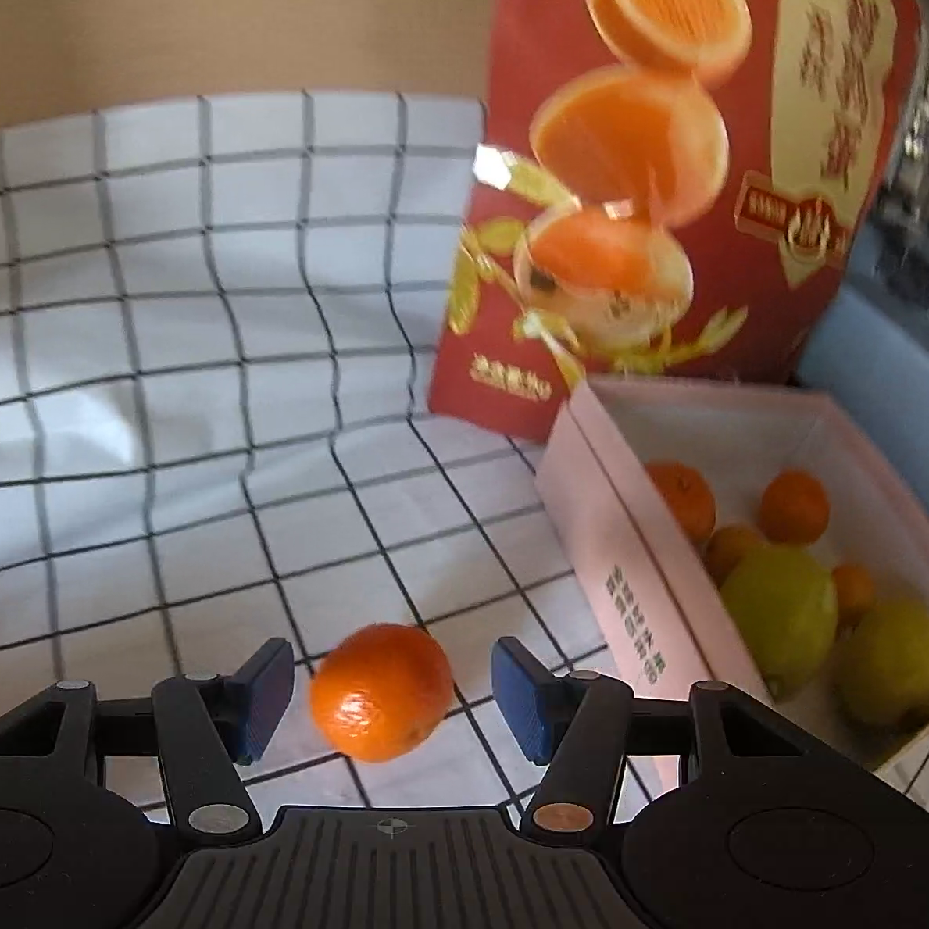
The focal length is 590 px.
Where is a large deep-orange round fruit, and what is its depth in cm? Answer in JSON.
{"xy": [381, 692], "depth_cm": 16.0}
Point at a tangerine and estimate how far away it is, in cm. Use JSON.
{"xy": [685, 491], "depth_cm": 24.2}
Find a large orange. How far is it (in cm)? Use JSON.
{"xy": [633, 141], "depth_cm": 19.3}
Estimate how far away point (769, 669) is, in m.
0.183
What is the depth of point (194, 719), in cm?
8.4
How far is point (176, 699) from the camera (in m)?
0.089
